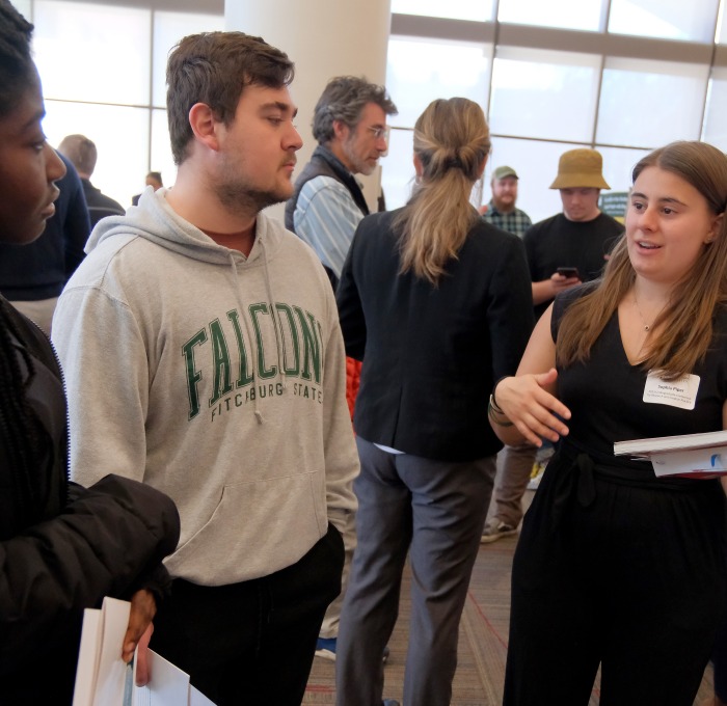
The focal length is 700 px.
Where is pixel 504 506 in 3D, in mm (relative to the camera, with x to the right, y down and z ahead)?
(716, 780, 3559)

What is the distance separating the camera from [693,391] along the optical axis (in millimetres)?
1427

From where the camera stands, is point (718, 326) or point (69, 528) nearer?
point (69, 528)

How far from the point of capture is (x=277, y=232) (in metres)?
1.41

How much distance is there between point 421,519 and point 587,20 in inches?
324

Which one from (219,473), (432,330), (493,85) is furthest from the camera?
(493,85)

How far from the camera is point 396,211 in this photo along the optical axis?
1.92 m

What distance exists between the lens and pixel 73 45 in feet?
25.9

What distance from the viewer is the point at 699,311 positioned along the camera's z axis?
4.86 feet

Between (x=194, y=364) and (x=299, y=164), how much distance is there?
2.61 metres

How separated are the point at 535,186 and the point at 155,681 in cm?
859

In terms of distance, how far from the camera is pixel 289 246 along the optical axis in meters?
1.41

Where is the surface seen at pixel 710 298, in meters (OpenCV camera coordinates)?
(0.74, -0.12, 1.49)

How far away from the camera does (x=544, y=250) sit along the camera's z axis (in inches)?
138

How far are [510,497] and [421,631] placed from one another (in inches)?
67.8

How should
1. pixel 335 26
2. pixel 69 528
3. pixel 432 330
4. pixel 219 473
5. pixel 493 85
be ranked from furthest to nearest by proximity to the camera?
pixel 493 85 → pixel 335 26 → pixel 432 330 → pixel 219 473 → pixel 69 528

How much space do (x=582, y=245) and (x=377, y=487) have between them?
2012 mm

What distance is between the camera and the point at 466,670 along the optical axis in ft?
8.09

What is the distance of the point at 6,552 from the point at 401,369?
126cm

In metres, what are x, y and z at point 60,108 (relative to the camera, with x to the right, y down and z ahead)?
(-3.43, -2.77, 7.93)

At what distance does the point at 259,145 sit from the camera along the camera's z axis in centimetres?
124

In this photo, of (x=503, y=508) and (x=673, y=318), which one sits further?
(x=503, y=508)
